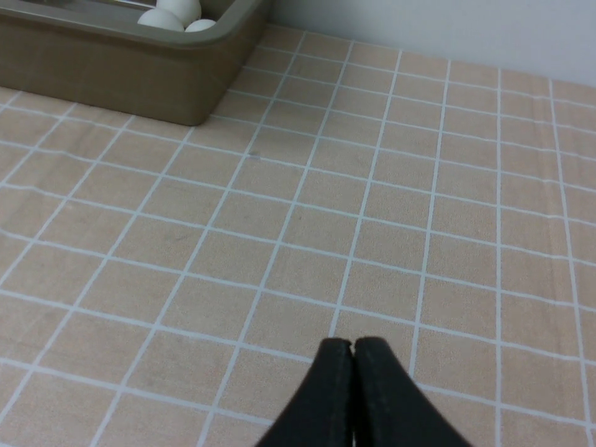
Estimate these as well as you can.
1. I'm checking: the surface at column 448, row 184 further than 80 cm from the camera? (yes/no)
no
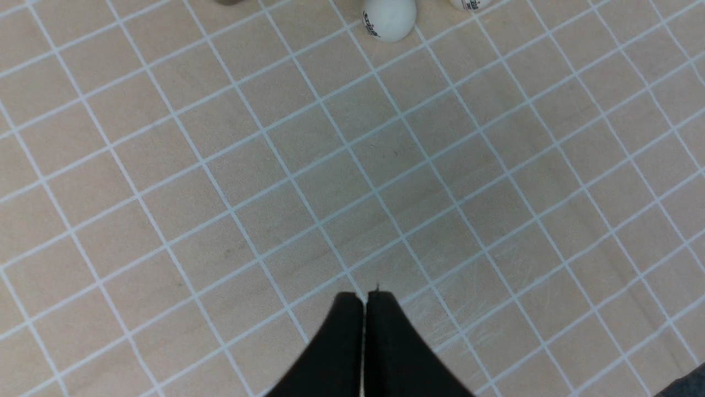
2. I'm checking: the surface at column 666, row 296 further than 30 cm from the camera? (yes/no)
yes
